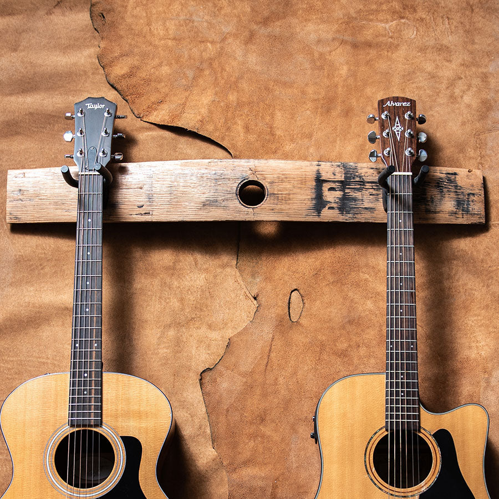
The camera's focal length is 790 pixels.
Q1. how long is the weathered wood plank edge actually, not in the image
Options: 2 feet | 3 feet | 5 feet | 1 foot
A1. 3 feet

Q2. Can the hand, opened 0.2 feet, get around the guitar soundhole at pixel x=84, y=458?
Options: Yes | No
A2. No

Q3. Does the fretboard at pixel x=401, y=308 fit in 0.08 feet of space side to side?
Options: No | Yes
A3. No

